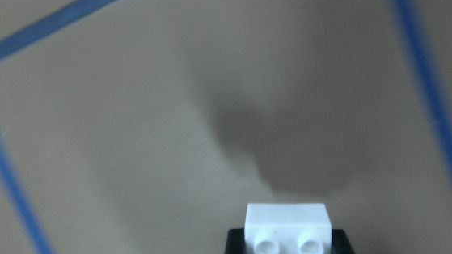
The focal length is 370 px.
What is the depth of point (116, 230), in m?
0.227
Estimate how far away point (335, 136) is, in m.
0.209
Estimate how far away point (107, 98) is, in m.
0.217
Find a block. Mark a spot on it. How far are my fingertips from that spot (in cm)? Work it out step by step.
Where the fingertips would meet: at (289, 248), depth ≈ 16.0 cm
Block: at (288, 237), depth ≈ 14.1 cm
Forward = object depth - fingertip depth = 14.1 - 16.0 = -1.9 cm
Right of the fingertips ≈ -0.2 cm
Down from the fingertips ≈ -1.1 cm
Straight-line distance = √(forward² + right² + down²) = √((-1.9)² + (-0.2)² + (-1.1)²) = 2.2 cm
